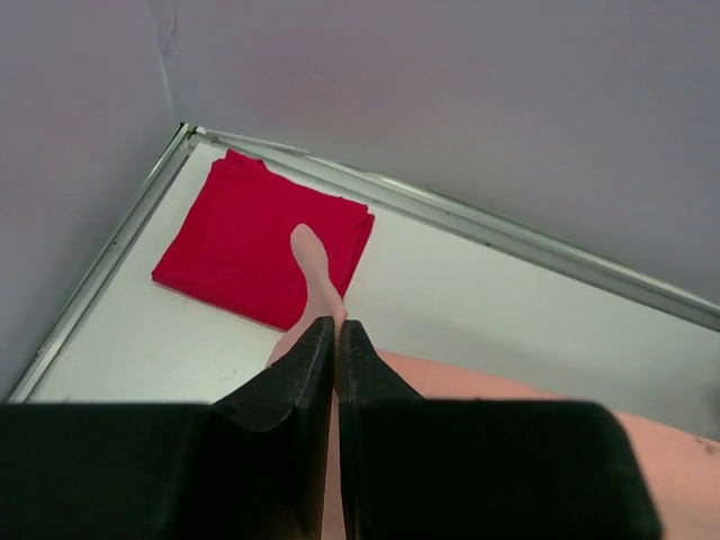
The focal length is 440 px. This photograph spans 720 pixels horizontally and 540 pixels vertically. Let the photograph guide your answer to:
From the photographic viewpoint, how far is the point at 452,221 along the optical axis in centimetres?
69.7

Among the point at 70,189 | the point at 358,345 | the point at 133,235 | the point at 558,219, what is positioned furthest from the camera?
the point at 558,219

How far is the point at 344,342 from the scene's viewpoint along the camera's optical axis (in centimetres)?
11.8

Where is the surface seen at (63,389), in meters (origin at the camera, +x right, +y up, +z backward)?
(-0.341, -0.132, -0.507)

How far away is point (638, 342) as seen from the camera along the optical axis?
2.173ft

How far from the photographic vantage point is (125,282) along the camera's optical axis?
57.1 cm

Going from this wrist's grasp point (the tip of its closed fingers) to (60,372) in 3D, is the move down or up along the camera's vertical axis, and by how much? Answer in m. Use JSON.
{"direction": "down", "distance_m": 0.097}

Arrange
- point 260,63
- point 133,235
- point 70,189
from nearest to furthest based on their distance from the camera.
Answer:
point 70,189
point 260,63
point 133,235

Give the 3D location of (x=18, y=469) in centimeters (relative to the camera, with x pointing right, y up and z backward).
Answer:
(-2.4, -1.4, -3.1)

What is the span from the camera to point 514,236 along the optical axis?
27.68 inches

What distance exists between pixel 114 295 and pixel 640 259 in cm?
77.0

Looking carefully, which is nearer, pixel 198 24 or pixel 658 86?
pixel 658 86

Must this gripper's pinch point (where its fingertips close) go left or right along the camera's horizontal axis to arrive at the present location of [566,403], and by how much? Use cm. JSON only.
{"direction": "right", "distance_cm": 2.3}

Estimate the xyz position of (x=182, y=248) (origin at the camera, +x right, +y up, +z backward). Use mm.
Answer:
(-228, 38, -577)

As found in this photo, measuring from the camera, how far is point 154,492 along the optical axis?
30 millimetres

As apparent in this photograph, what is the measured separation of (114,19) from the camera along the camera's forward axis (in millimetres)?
483

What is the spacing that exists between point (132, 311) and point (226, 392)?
16.1cm

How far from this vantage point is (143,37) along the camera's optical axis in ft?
1.780

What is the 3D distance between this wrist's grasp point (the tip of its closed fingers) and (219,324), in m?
0.454

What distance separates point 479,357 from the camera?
0.609 metres

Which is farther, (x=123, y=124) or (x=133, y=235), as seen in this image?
(x=133, y=235)

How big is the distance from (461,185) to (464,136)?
0.317 feet

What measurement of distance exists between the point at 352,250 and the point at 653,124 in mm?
381

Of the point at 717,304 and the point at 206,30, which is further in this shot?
the point at 717,304

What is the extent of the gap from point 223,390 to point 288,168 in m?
0.351

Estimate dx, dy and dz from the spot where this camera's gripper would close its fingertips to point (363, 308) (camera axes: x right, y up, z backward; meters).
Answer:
(0.017, -0.027, -0.461)

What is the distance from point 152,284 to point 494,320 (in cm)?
47.6
